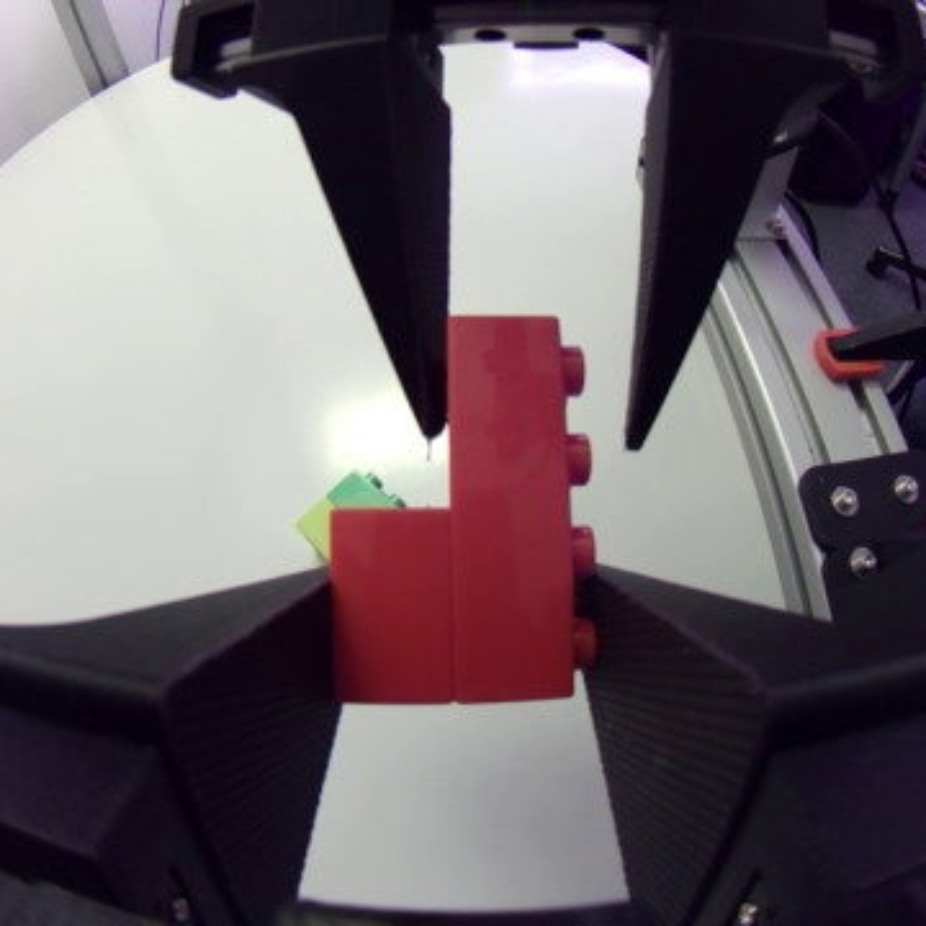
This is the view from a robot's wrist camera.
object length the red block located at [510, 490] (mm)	57
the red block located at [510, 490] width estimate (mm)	17
